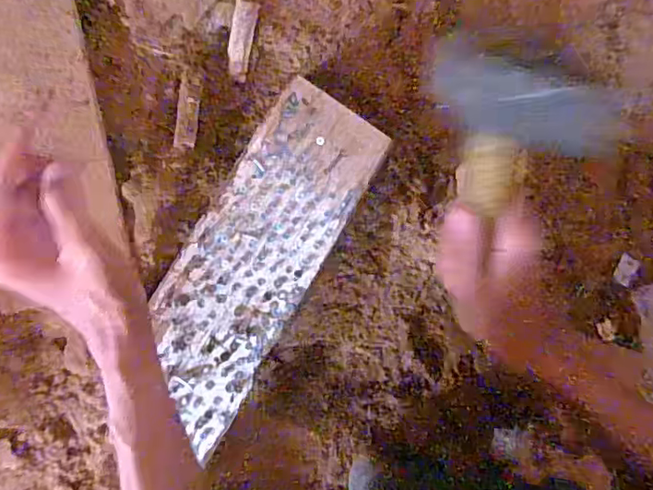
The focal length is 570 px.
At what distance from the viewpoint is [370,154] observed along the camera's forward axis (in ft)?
1.712

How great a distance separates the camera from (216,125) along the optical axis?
0.533 meters

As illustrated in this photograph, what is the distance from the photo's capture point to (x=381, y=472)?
0.547 metres

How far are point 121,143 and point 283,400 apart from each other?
28.3 cm

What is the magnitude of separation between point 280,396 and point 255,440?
47 millimetres

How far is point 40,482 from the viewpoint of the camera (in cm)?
51.4

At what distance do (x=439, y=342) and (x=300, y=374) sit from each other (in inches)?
5.69

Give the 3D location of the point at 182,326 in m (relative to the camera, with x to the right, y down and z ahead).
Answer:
(-0.124, 0.070, 0.488)

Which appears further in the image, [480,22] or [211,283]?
[480,22]

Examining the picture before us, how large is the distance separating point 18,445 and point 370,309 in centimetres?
34.8

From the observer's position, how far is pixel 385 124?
57.9 cm

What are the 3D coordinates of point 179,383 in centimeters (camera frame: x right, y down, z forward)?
(-12.7, 11.9, 48.9)

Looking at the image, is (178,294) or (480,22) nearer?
(178,294)

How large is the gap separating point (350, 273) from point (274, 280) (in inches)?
3.99

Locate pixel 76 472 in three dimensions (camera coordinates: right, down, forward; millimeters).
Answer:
(-224, 203, 509)

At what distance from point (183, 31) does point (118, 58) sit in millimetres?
62

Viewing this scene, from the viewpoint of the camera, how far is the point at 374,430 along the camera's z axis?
0.560 metres

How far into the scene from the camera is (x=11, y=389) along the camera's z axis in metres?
0.510

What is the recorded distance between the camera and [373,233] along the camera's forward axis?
579 millimetres

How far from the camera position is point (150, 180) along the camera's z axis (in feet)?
1.657
